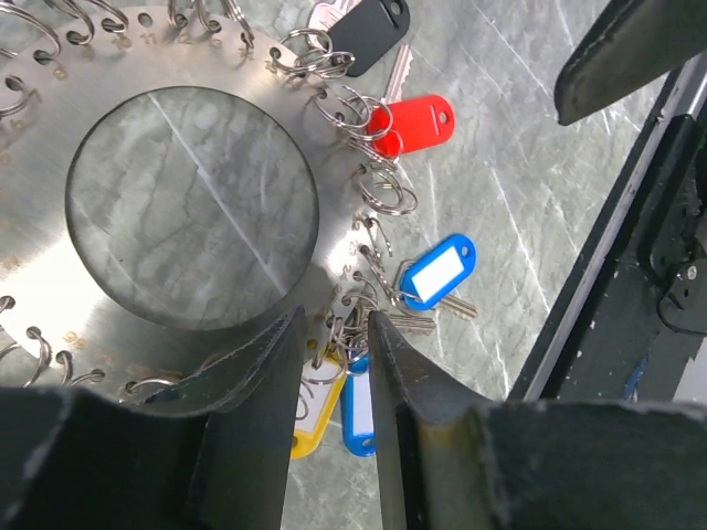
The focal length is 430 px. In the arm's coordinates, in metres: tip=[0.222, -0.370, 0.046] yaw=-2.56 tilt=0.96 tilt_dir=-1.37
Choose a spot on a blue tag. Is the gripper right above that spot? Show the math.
Blue tag: pixel (435, 275)
Where the gripper would land: (301, 309)
Error right in the picture ≈ 0.066 m
Error up in the picture ≈ 0.014 m
Picture right, in the arm's axes = (cos(yaw), sin(yaw)) = (cos(-2.56), sin(-2.56)) = (-0.836, -0.549)
Picture up, in the arm's axes = (-sin(yaw), cos(yaw)) = (0.549, -0.836)
Move = error right * picture right + error up * picture up = 0.066 * (-0.836, -0.549) + 0.014 * (0.549, -0.836) = (-0.047, -0.048) m
Target = tip + move = (0.222, -0.370) + (-0.047, -0.048) = (0.175, -0.418) m
Length of the move = sqrt((-0.047)^2 + (-0.048)^2) = 0.067 m
Lined up (within 0.02 m)? 0.067 >= 0.02, so no
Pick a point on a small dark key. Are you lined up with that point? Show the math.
Small dark key: pixel (371, 28)
Where the gripper would land: (301, 309)
Error right in the picture ≈ 0.029 m
Error up in the picture ≈ 0.120 m
Picture right, in the arm's axes = (cos(yaw), sin(yaw)) = (cos(-2.56), sin(-2.56)) = (-0.836, -0.549)
Picture up, in the arm's axes = (-sin(yaw), cos(yaw)) = (0.549, -0.836)
Move = error right * picture right + error up * picture up = 0.029 * (-0.836, -0.549) + 0.120 * (0.549, -0.836) = (0.042, -0.116) m
Target = tip + move = (0.222, -0.370) + (0.042, -0.116) = (0.264, -0.486) m
Length of the move = sqrt(0.042^2 + (-0.116)^2) = 0.123 m
Lined up (within 0.02 m)? 0.123 >= 0.02, so no
